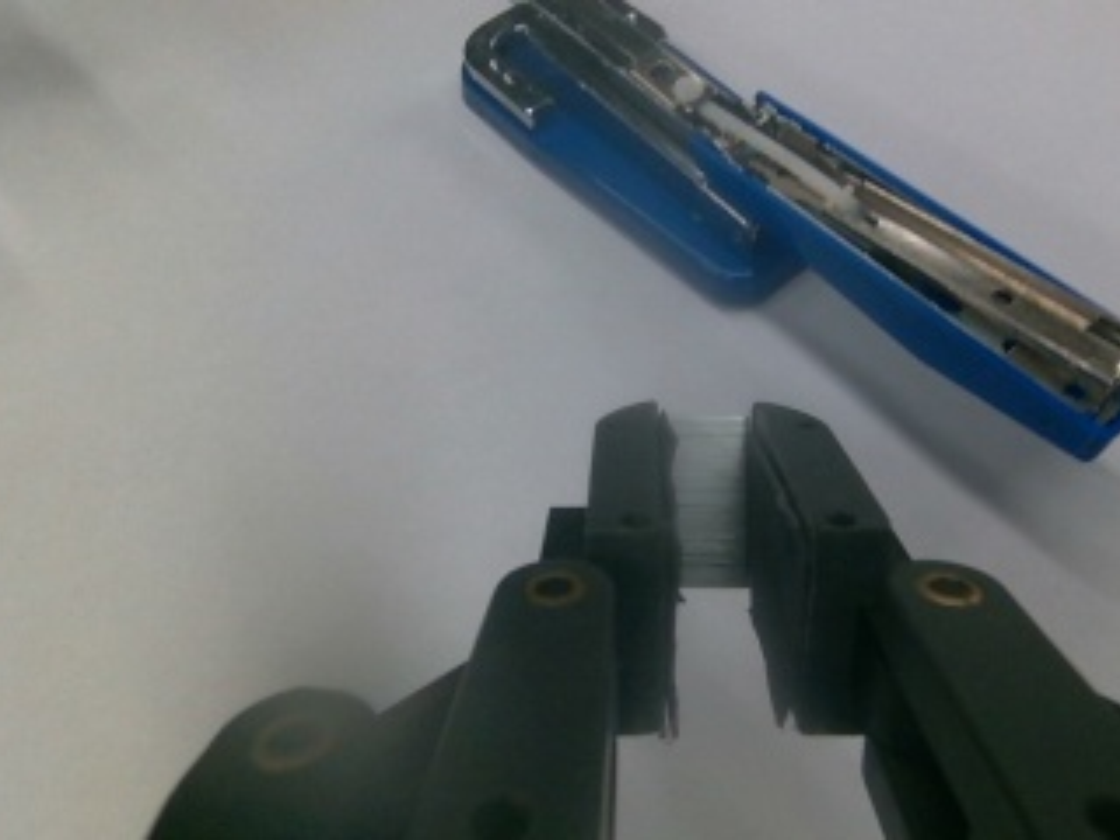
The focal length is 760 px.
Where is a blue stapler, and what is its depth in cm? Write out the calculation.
Location: (747, 194)
Edges: (769, 293), (857, 154)
Size in the image = sqrt((857 - 769)^2 + (293 - 154)^2) = 165 px
True size: about 3.9 cm
Distance = focal length * true size / size in the image = 760 * 3.9 / 165 = 18.0 cm
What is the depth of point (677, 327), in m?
0.197
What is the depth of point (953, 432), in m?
0.175
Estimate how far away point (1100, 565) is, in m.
0.157
